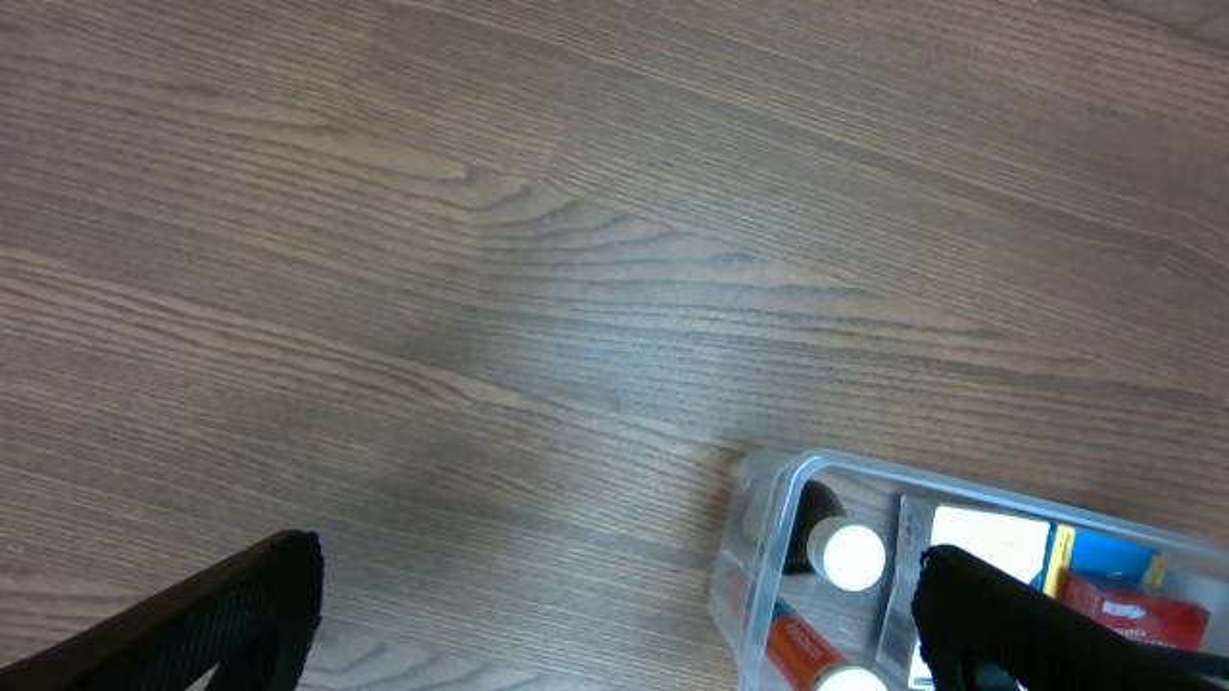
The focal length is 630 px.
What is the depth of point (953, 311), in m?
0.421
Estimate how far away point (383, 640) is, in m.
0.357
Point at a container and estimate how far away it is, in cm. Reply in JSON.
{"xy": [865, 622], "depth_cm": 40.5}
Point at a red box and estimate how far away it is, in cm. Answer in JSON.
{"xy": [1155, 620], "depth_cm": 35.9}
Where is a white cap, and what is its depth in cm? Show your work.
Pixel: (847, 553)
Opposite edges: (811, 536), (882, 571)
Apparent size = √((882 - 811)² + (571 - 536)²) = 79 px
True size ≈ 3.5 cm
Distance = focal length · true size / apparent size = 630 · 3.5 / 79 = 27.9 cm
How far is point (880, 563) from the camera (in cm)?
28.4
